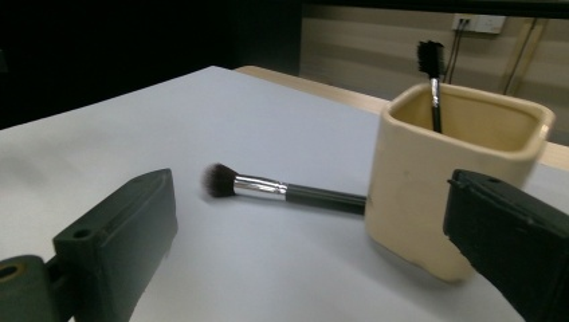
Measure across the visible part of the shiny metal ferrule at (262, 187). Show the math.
True size: about 5.1 cm
Opposite edges: (233, 184), (287, 190)
Size in pixels = sqrt((287 - 233)^2 + (190 - 184)^2) = 54 px
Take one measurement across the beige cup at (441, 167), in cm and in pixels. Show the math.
True size: about 12.8 cm
Opposite edges: (393, 251), (485, 91)
Size in pixels = sqrt((485 - 393)^2 + (251 - 91)^2) = 185 px
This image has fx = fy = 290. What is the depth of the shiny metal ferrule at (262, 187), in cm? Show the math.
Distance from the camera = focal length * true size / size in pixels = 290 * 5.1 / 54 = 27.4 cm
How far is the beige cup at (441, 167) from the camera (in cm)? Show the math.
Distance from the camera = focal length * true size / size in pixels = 290 * 12.8 / 185 = 20.1 cm
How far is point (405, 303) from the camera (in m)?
0.191
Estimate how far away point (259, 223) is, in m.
0.256
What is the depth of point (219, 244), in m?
0.238
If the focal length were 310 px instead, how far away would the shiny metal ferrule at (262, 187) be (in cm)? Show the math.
Distance from the camera = focal length * true size / size in pixels = 310 * 5.1 / 54 = 29.3 cm
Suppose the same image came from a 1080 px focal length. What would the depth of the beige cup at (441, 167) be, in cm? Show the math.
Distance from the camera = focal length * true size / size in pixels = 1080 * 12.8 / 185 = 74.7 cm
